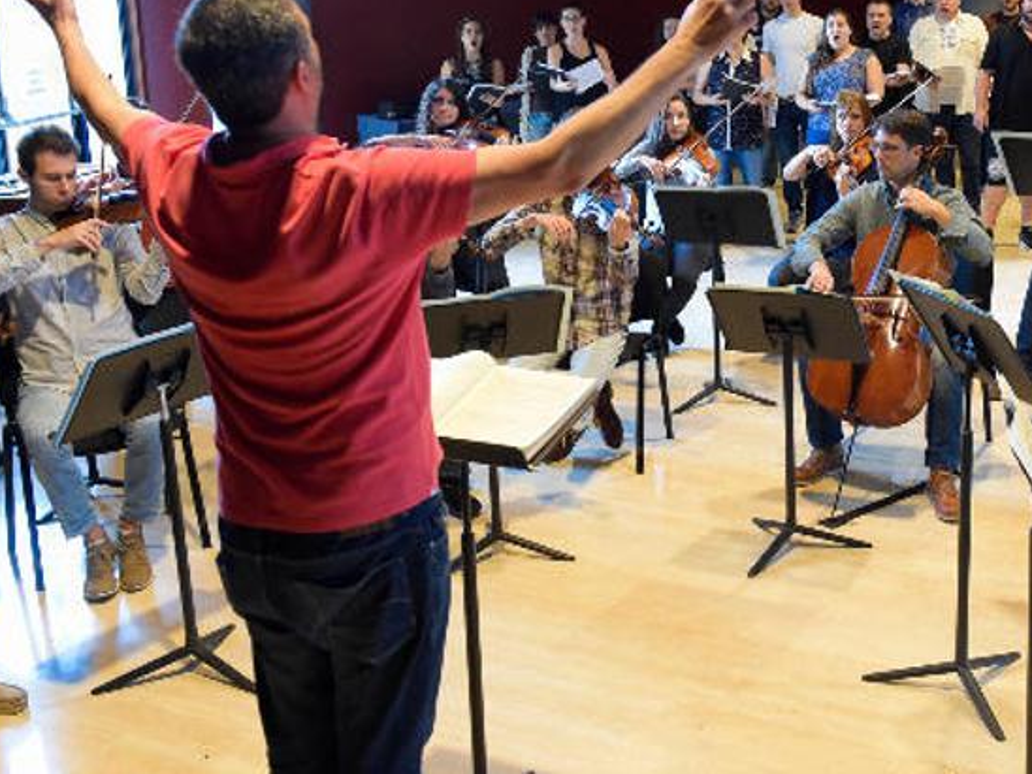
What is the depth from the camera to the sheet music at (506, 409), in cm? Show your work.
Edges: (431, 377), (591, 416)
Actual span parallel to the image plane ≈ 31.9 cm
Apparent span = √((591 − 431)² + (416 − 377)²) = 165 px
Focal length ≈ 1560 px
Depth = focal length × actual span ÷ apparent span = 1560 × 31.9 ÷ 165 = 301.6 cm
